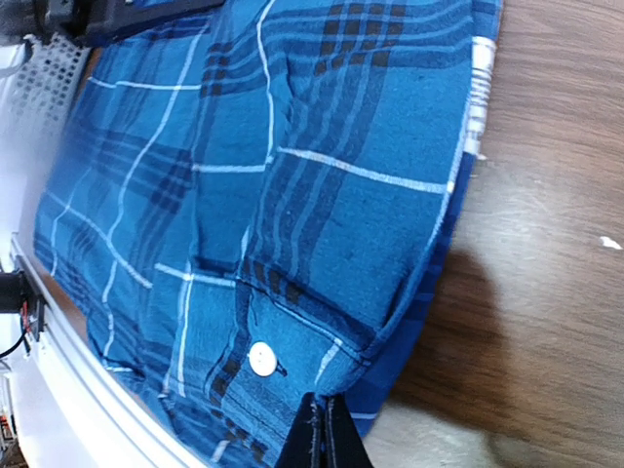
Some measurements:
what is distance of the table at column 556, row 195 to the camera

9.9 centimeters

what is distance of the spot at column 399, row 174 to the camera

10.7 centimeters

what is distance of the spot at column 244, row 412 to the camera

11.9 centimeters

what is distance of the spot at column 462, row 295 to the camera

11.3 centimeters

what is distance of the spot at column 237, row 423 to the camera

12.3 centimeters

